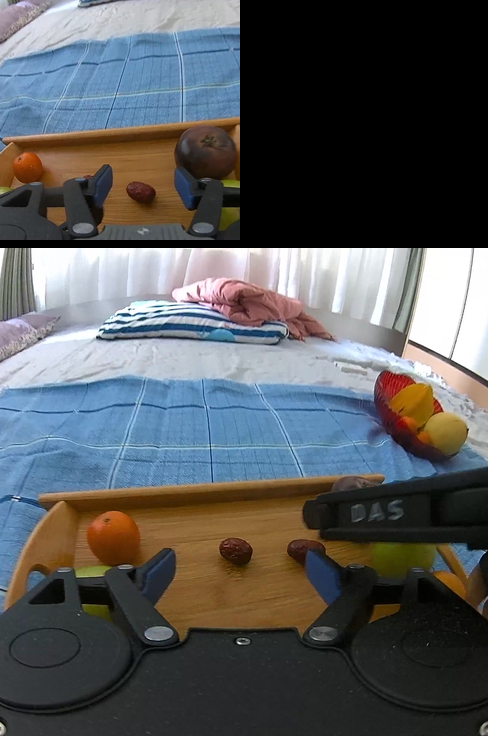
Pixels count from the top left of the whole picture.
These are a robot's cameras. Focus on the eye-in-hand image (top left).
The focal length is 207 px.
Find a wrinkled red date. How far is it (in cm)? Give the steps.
Location: (141, 192)
Edges: (127, 185), (154, 199)
Size in pixels = √((154 − 127)² + (199 − 185)²) = 30 px
Physical size ≈ 3.1 cm
Distance from the camera = focal length × physical size ÷ size in pixels = 207 × 3.1 ÷ 30 = 21.4 cm
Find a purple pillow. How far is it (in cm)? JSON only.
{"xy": [6, 24], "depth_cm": 91.8}
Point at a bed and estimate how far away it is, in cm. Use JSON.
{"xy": [174, 13], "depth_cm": 61.1}
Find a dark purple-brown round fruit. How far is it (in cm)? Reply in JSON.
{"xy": [205, 151], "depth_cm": 18.5}
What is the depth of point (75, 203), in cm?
7.1
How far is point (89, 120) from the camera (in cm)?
31.1
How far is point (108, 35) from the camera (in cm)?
55.7
